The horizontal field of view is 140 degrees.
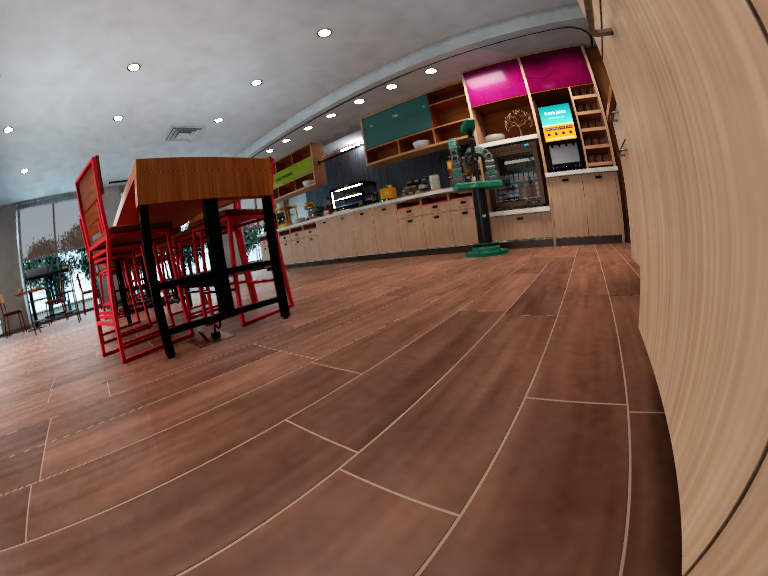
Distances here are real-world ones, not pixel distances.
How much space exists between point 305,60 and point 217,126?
2266 mm

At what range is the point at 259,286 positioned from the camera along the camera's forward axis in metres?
3.731

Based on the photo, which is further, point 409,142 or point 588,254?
point 409,142

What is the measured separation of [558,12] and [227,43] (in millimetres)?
3644

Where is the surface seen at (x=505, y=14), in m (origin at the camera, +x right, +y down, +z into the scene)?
(1.368, -3.080, 2.384)

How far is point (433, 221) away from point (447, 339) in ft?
11.943

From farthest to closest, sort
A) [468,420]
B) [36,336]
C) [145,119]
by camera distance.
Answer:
[145,119] → [36,336] → [468,420]

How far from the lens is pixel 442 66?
340.7cm

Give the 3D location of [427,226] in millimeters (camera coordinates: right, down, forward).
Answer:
(635, -898, 4488)

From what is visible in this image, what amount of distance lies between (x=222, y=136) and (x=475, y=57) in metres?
4.546

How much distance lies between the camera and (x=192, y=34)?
1.982m

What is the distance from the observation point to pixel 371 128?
4.949 meters

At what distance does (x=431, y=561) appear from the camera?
0.254 m

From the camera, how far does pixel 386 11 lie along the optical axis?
7.783 ft

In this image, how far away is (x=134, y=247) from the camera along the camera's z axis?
170.8 centimetres

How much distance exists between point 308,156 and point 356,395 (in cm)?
674.7

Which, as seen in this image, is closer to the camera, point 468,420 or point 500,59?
point 468,420

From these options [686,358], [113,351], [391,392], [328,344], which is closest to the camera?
[686,358]

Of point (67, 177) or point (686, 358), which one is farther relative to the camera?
point (67, 177)

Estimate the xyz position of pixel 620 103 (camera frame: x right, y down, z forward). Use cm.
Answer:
(44.2, -34.5, 39.5)

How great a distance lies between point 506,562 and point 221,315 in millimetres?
1438

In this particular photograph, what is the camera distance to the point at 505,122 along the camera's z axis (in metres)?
3.817

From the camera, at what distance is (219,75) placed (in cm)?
292.0
